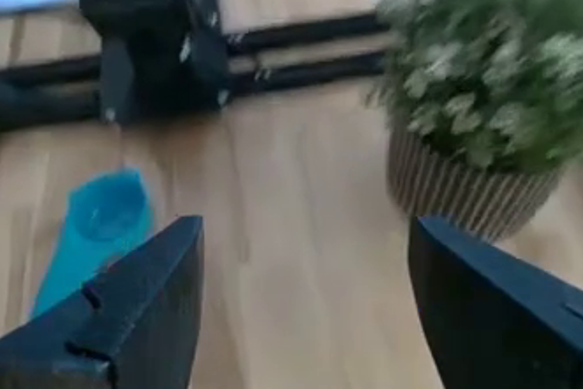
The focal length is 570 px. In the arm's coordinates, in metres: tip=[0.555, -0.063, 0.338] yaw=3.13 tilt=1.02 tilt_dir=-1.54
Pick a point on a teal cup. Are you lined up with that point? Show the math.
Teal cup: pixel (88, 233)
Where the gripper would land, going straight down: below the picture
Offset right in the picture ≈ -0.171 m
Offset up in the picture ≈ 0.174 m
Picture right, in the arm's axes = (cos(yaw), sin(yaw)) = (cos(3.13), sin(3.13)) = (-1.000, 0.012)
Picture up, in the arm's axes = (-sin(yaw), cos(yaw)) = (-0.012, -1.000)
Move = offset right × picture right + offset up × picture up = -0.171 × (-1.000, 0.012) + 0.174 × (-0.012, -1.000) = (0.169, -0.176) m
New position = tip + move = (0.555, -0.063) + (0.169, -0.176) = (0.724, -0.239) m
Distance to move = √(0.169² + (-0.176)²) = 0.244 m
Lined up (within 0.02 m)? 0.244 ≥ 0.02, so no
